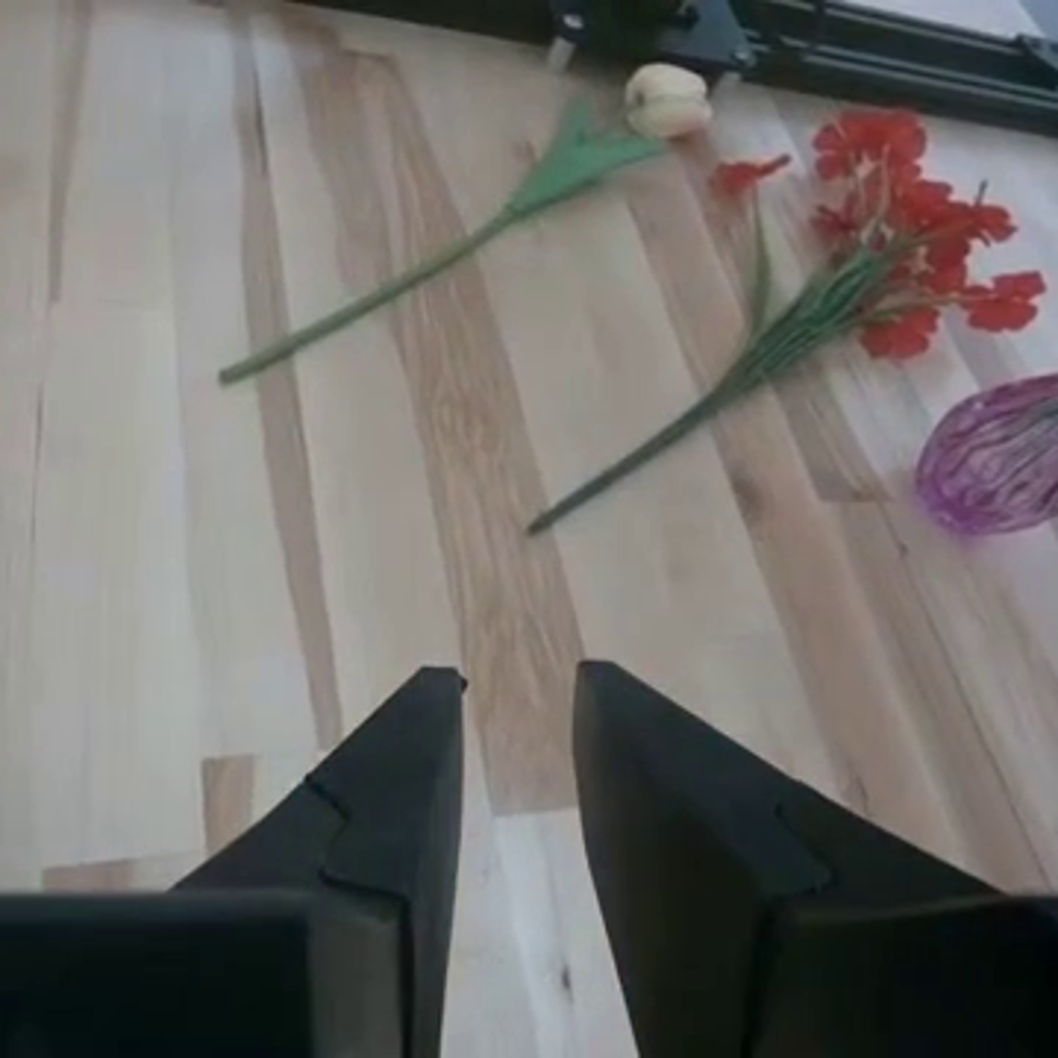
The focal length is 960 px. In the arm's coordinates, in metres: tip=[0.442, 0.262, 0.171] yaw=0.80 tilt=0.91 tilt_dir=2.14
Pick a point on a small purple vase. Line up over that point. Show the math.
Small purple vase: pixel (1021, 442)
Spot straight below the gripper: (272, 915)
Error right in the image ≈ 0.280 m
Error up in the image ≈ 0.185 m
Image right, in the arm's axes = (cos(yaw), sin(yaw)) = (cos(0.80), sin(0.80)) = (0.697, 0.717)
Image up, in the arm's axes = (-sin(yaw), cos(yaw)) = (-0.717, 0.697)
Move = error right × image right + error up × image up = 0.280 × (0.697, 0.717) + 0.185 × (-0.717, 0.697) = (0.063, 0.330) m
New position = tip + move = (0.442, 0.262) + (0.063, 0.330) = (0.505, 0.592) m
Distance to move = √(0.063² + 0.330²) = 0.336 m
Lined up before moving (within 0.02 m)? 0.336 ≥ 0.02, so no
